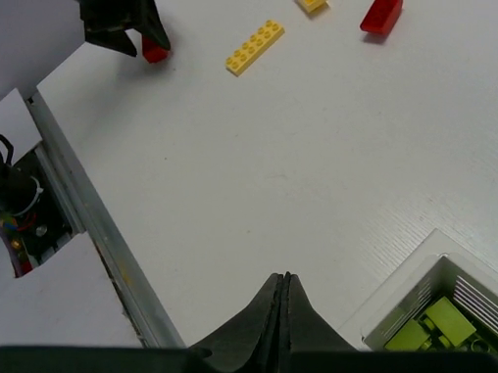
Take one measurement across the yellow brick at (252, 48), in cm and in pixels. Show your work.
True span ≈ 9.5 cm
Opposite edges: (230, 69), (277, 25)
Span in the image = √((277 - 230)² + (69 - 25)²) = 64 px
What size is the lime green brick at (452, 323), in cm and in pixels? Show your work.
True span ≈ 3.1 cm
Opposite edges: (435, 304), (466, 339)
Span in the image = √((466 - 435)² + (339 - 304)²) = 47 px
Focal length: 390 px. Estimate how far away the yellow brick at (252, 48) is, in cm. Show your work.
Depth = focal length × true span / span in the image = 390 × 9.5 / 64 = 57.9 cm
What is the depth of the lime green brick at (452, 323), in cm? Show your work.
Depth = focal length × true span / span in the image = 390 × 3.1 / 47 = 25.7 cm
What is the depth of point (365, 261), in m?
0.392
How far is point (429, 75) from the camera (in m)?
0.448
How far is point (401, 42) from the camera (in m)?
0.479
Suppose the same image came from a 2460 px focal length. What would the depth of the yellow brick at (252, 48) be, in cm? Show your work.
Depth = focal length × true span / span in the image = 2460 × 9.5 / 64 = 365.2 cm
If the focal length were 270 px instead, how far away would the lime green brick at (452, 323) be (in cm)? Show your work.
Depth = focal length × true span / span in the image = 270 × 3.1 / 47 = 17.8 cm
